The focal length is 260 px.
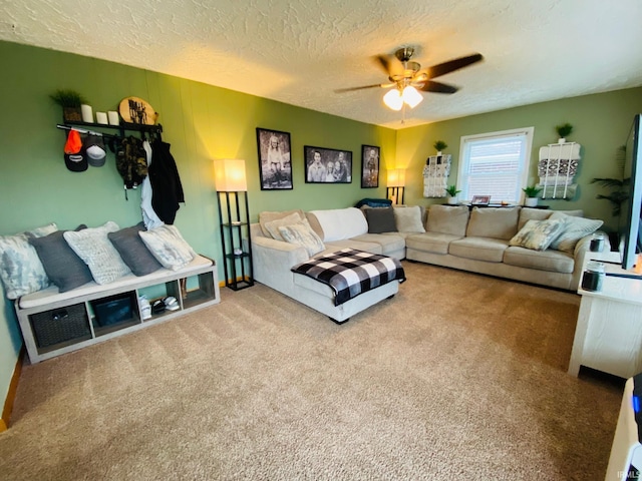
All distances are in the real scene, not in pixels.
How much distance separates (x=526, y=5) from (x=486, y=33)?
34 centimetres

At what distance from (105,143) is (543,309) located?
458 cm

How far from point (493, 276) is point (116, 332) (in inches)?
169

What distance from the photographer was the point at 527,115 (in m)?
3.97

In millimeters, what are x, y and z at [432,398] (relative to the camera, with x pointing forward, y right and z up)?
(1560, 667, -942)

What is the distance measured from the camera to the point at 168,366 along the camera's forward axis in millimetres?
1892

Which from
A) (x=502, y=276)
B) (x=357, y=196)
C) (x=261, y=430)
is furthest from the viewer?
(x=357, y=196)

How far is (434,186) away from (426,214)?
28.9 inches

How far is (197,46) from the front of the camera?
7.32 ft

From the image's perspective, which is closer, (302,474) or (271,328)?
(302,474)

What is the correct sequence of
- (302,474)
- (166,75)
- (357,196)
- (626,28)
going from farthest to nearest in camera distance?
1. (357,196)
2. (166,75)
3. (626,28)
4. (302,474)

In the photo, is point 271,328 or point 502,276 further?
point 502,276

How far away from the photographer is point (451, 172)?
16.0 feet

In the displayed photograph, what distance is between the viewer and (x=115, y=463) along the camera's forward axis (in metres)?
1.22

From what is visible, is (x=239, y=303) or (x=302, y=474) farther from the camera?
(x=239, y=303)

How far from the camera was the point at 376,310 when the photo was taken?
2.65 m

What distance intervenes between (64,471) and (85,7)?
2669 millimetres

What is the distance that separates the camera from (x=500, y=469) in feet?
3.81

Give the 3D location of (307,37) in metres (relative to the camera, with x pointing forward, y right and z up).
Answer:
(2.10, -0.11, 1.63)

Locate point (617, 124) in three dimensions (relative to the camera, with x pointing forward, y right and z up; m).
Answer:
(3.34, 3.79, 1.48)

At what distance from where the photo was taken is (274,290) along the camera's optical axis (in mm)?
3221

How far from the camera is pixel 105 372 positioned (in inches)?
72.6

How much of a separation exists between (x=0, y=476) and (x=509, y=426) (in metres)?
2.43
